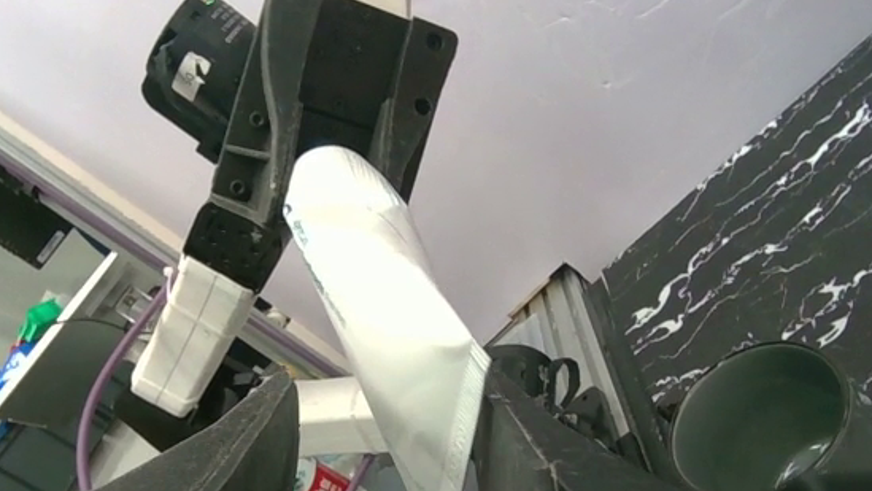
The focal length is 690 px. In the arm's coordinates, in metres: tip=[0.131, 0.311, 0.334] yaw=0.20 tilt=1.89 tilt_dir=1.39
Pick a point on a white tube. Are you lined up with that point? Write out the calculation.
White tube: pixel (415, 353)
Spot straight below the gripper: (371, 387)
Error right in the image ≈ 0.014 m
Error up in the image ≈ -0.005 m (as if seen from straight overhead; perspective puts the point's pixel above the landing spot)
Image right, in the arm's axes = (cos(yaw), sin(yaw)) = (cos(0.20), sin(0.20)) = (0.980, 0.199)
Image up, in the arm's axes = (-sin(yaw), cos(yaw)) = (-0.199, 0.980)
Move = error right × image right + error up × image up = 0.014 × (0.980, 0.199) + (-0.005) × (-0.199, 0.980) = (0.015, -0.002) m
New position = tip + move = (0.131, 0.311) + (0.015, -0.002) = (0.146, 0.309) m
Distance to move = √(0.015² + (-0.002)²) = 0.015 m
Lined up (within 0.02 m)? 0.015 < 0.02, so yes
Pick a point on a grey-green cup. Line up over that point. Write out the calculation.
Grey-green cup: pixel (779, 420)
Spot straight below the gripper: (371, 387)
Error right in the image ≈ 0.050 m
Error up in the image ≈ 0.184 m (as if seen from straight overhead; perspective puts the point's pixel below the landing spot)
Image right, in the arm's axes = (cos(yaw), sin(yaw)) = (cos(0.20), sin(0.20)) = (0.980, 0.199)
Image up, in the arm's axes = (-sin(yaw), cos(yaw)) = (-0.199, 0.980)
Move = error right × image right + error up × image up = 0.050 × (0.980, 0.199) + 0.184 × (-0.199, 0.980) = (0.012, 0.190) m
New position = tip + move = (0.131, 0.311) + (0.012, 0.190) = (0.143, 0.501) m
Distance to move = √(0.012² + 0.190²) = 0.190 m
Lined up before moving (within 0.02 m)? 0.190 ≥ 0.02, so no
